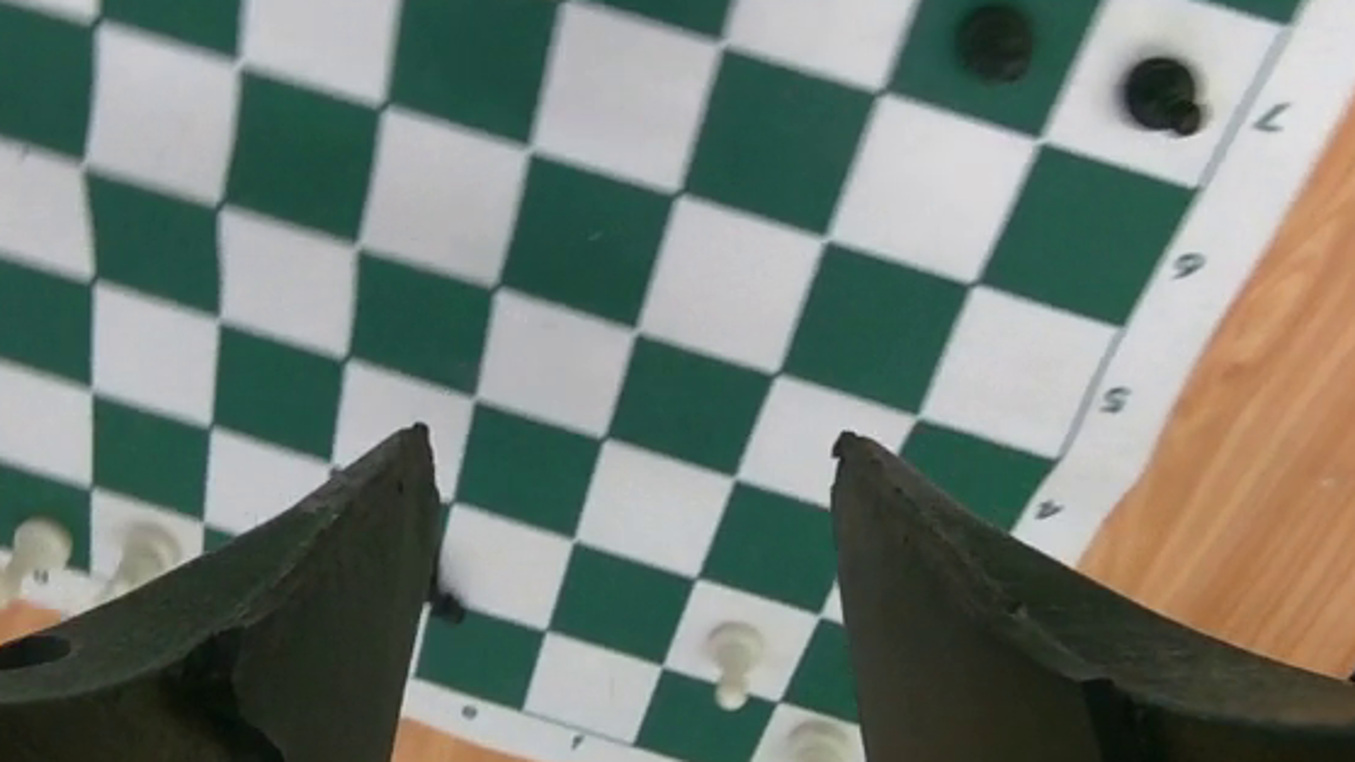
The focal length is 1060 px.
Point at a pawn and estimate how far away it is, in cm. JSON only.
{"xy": [734, 639], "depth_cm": 30.6}
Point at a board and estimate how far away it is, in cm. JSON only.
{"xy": [440, 110], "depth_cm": 25.2}
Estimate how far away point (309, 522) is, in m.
0.105
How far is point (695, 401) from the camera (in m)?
0.277
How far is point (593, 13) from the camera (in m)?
0.236
